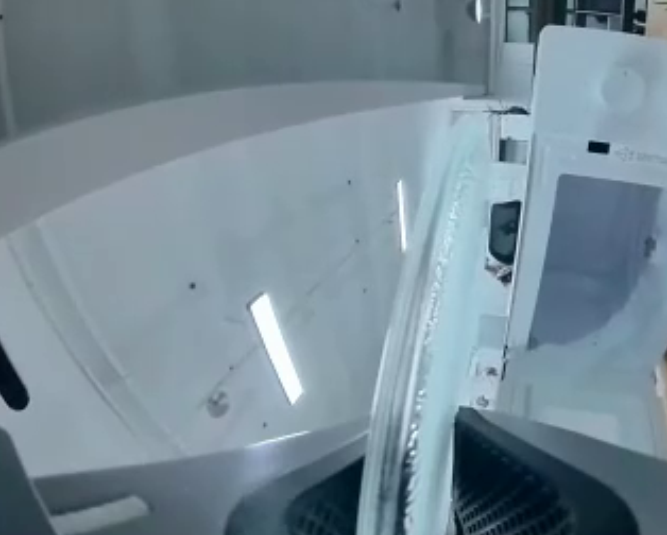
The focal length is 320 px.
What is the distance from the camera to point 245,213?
3229 mm

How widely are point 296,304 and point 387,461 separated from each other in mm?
3986

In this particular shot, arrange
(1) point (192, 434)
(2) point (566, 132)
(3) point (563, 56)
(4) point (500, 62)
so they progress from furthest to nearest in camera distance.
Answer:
(4) point (500, 62) > (1) point (192, 434) > (2) point (566, 132) > (3) point (563, 56)

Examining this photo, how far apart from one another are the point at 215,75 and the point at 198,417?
111.89 inches

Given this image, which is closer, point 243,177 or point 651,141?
point 651,141

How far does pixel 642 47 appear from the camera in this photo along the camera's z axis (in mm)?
138

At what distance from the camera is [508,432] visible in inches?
3.10

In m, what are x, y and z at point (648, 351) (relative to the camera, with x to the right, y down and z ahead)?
(0.411, 0.124, 0.288)

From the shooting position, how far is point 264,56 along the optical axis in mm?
2130

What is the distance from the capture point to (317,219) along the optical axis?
13.508 feet

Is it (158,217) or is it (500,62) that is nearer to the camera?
(158,217)

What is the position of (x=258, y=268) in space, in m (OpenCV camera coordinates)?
(-0.783, 0.012, 3.486)

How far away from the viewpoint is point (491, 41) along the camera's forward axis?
4776mm

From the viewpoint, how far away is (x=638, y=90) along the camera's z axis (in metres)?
0.149

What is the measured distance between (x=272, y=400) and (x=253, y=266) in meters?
1.658

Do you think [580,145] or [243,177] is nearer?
[580,145]

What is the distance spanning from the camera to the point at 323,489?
73 mm

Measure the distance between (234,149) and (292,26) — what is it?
1.182m

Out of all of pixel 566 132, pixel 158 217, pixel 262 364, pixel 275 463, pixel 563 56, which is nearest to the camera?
pixel 275 463

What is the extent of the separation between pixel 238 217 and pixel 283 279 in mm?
929

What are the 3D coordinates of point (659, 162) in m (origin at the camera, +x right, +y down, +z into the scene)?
(0.300, -0.104, 0.192)

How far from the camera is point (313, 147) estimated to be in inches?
149.22

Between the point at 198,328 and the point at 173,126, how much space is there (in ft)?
7.106
